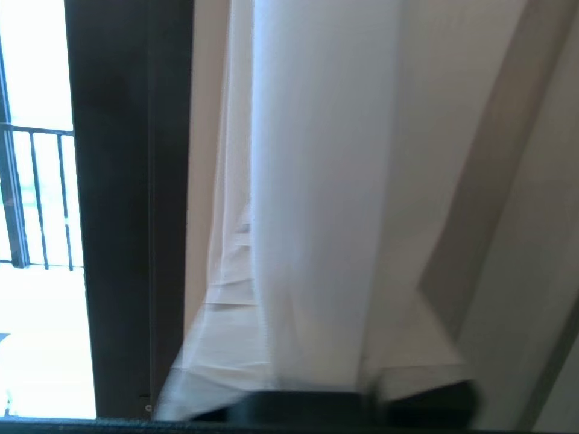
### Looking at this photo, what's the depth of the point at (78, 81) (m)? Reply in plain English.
Along the camera's viewing axis, the point at (78, 81) is 0.299 m out.

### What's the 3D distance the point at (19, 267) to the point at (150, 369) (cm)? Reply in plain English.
The straight-line distance between the point at (19, 267) and the point at (150, 369) is 182.4 cm.

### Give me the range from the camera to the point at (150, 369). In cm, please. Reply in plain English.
The camera is separated from the point at (150, 369) by 38.0 cm.

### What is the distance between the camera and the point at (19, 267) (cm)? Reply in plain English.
The point at (19, 267) appears at a camera distance of 179.6 cm.

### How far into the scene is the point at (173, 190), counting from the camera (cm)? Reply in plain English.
From where the picture was taken, the point at (173, 190) is about 31.6 cm away.

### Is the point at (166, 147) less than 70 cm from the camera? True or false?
True.

